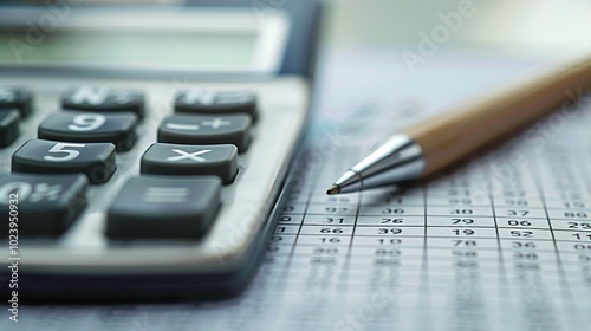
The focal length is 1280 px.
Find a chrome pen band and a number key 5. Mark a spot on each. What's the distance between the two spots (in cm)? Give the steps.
Chrome pen band: at (385, 166), depth ≈ 18.2 cm
Number key 5: at (66, 158), depth ≈ 16.6 cm
Gap across the image ≈ 4.3 cm
Depth gap = 18.2 − 16.6 = 1.6 cm
Distance = √(gap across the image² + depth gap²) = √(4.3² + 1.6²) = 4.6 cm
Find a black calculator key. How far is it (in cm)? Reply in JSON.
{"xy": [164, 207], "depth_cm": 15.2}
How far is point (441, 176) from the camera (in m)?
0.191
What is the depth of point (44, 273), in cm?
14.9
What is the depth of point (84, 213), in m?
0.158
